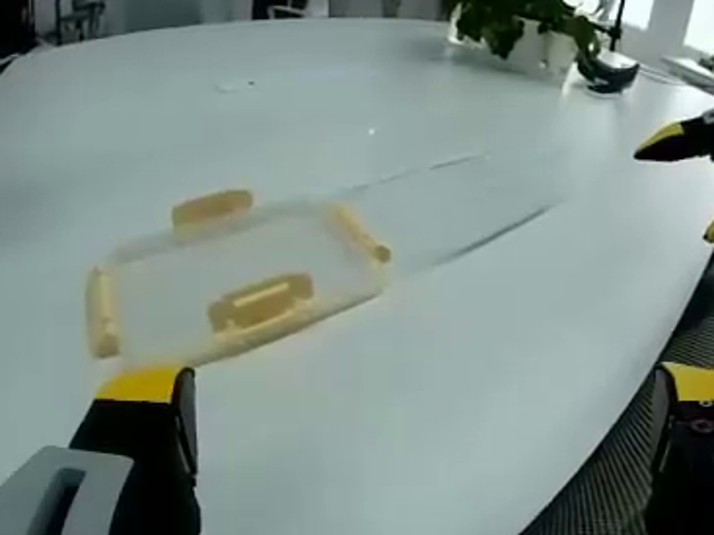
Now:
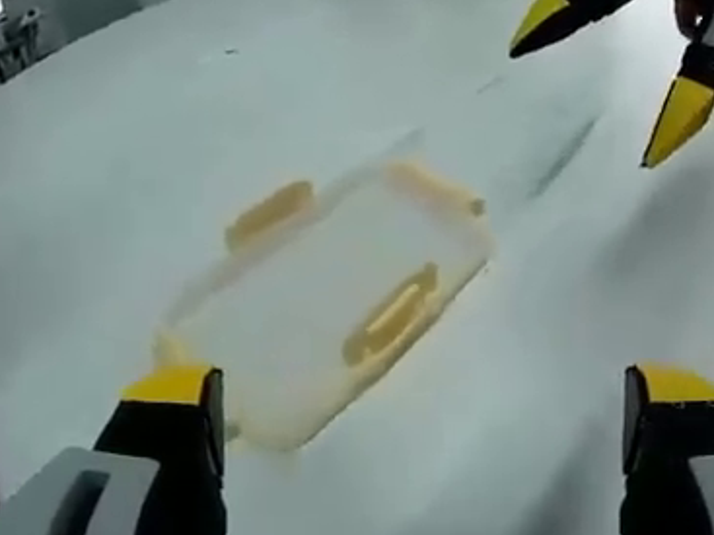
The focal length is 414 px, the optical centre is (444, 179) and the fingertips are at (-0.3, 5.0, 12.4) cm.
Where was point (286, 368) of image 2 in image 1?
[174, 321]
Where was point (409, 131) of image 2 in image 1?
[361, 184]
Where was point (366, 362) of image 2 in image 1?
[229, 333]
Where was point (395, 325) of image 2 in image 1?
[260, 311]
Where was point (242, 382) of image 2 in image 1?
[134, 316]
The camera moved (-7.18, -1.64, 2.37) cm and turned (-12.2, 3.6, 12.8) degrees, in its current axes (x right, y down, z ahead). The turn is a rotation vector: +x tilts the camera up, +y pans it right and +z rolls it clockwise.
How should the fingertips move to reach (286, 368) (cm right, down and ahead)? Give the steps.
Match in image 1: (174, 321)
Lens distortion: too large to triangulate
Depth by eye ≈ 17.1 cm
Right of the camera ≈ -7.5 cm
Down from the camera ≈ 8.9 cm
From the fingertips = (right, down, depth) − fingertips = (-7.5, 8.9, 17.1) − (-0.3, 5.0, 12.4) = (-7.2, 3.9, 4.7) cm
If I closed now, would that point be between the fingertips? no
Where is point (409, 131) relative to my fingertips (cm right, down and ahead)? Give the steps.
Match in image 1: (361, 184)
Lens distortion: small
Corrected for the turn = (361, 184) rotated by (12.2, -3.6, -12.8) degrees = (325, 117)
Shift in x = 325 − 409 = -84 px
Pixels from centre = 325 − 444 = -119 px
Depth = (focal length × move right − pixels from centre × move ahead) / shift = (414 × (-7.18) − (-119) × 2.37) / (-84) = (-2972.52 − (-282.03)) / (-84) = -2690.49 / (-84) = 32.0 cm
Right of the camera = (x − centre x) × depth / focal length = (409 − 444) × 32.0 / 414 = -2.7 cm
Down from the camera = (y − centre y) × depth / focal length = (131 − 179) × 32.0 / 414 = -3.7 cm
From the fingertips = (right, down, depth) − fingertips = (-2.7, -3.7, 32.0) − (-0.3, 5.0, 12.4) = (-2.4, -8.7, 19.6) cm
If I closed now, would that point be between the fingertips? no
